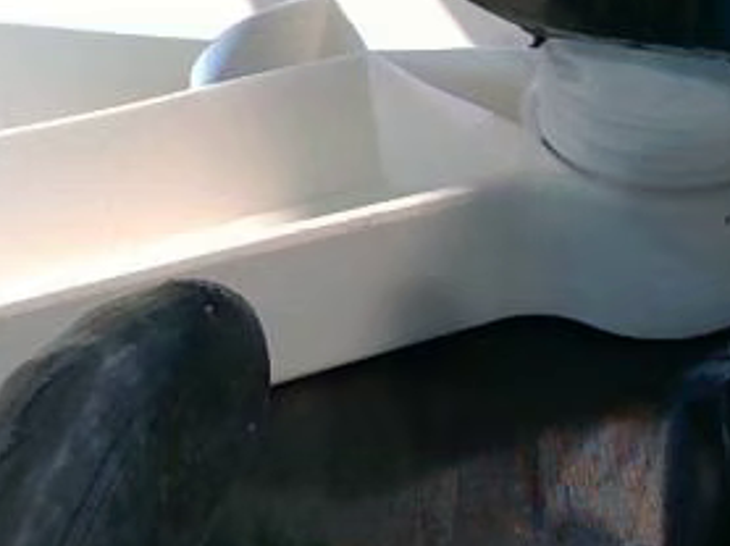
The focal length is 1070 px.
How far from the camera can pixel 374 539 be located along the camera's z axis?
6.70 inches

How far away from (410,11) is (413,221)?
10.9 centimetres

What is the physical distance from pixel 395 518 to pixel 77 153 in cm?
8.8

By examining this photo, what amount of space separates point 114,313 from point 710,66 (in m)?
0.105

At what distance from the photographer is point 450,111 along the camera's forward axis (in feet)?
0.647

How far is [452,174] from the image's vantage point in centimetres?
19.9

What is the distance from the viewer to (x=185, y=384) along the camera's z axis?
0.276 ft

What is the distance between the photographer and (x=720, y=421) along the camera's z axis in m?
0.180

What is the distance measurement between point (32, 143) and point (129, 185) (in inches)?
0.73

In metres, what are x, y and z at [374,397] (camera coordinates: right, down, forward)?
(0.002, 0.022, 0.191)

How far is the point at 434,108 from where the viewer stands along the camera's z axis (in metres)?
0.200

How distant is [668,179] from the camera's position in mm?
173

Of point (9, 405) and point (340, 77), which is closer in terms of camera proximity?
point (9, 405)

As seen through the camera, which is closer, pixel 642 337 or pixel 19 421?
pixel 19 421

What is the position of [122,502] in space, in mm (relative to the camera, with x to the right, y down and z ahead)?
(-16, 15, 72)

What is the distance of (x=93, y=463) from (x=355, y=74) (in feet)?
0.490

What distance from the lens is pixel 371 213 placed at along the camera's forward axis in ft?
0.597

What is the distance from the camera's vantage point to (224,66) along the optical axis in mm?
219

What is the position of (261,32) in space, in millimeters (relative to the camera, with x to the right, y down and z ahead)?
(-21, -50, 225)

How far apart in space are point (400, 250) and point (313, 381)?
3.0 centimetres
